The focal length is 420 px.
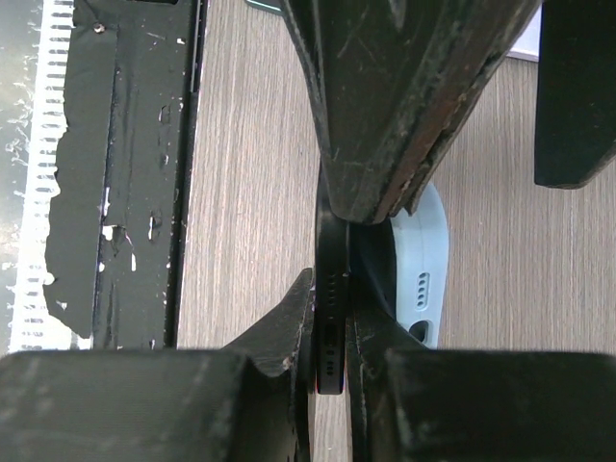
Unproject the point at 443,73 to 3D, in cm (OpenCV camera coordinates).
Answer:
(1.7, -2.0, 5.1)

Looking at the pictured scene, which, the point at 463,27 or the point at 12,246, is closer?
the point at 463,27

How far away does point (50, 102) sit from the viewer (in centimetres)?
37.3

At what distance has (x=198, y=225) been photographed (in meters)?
0.36

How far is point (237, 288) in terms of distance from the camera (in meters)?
0.36

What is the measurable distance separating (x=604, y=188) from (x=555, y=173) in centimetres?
30.1

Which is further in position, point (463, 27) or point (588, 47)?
point (588, 47)

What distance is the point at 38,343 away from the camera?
1.188 feet

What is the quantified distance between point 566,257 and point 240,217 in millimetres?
283

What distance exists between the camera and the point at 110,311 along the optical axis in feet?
1.19

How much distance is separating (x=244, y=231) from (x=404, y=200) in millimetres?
296

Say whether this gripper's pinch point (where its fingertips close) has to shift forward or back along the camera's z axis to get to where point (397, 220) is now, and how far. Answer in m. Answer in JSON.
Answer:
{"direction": "back", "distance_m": 0.065}

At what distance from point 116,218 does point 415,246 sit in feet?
1.10

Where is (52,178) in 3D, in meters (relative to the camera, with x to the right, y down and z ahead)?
(-0.216, -0.045, 0.369)

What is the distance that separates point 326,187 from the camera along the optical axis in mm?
92

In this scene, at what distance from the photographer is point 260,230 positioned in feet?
1.18

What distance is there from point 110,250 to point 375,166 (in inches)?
13.64

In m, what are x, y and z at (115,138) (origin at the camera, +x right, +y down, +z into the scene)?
(-0.164, -0.080, 0.369)

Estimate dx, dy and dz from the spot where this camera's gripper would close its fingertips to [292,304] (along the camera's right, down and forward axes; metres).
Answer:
(-0.013, 0.002, -0.041)

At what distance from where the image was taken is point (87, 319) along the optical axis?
1.178 feet

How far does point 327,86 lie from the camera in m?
0.07

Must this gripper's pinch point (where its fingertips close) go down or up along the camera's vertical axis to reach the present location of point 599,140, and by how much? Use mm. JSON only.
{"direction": "up", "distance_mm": 40}

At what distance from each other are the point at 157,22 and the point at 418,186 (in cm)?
38.0

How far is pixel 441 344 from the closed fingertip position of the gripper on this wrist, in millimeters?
235

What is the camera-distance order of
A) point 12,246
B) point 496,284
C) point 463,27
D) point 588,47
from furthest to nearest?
point 12,246 → point 496,284 → point 588,47 → point 463,27

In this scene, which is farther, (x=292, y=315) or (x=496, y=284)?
(x=496, y=284)

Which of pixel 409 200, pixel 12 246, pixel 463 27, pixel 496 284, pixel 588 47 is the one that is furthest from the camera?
pixel 12 246
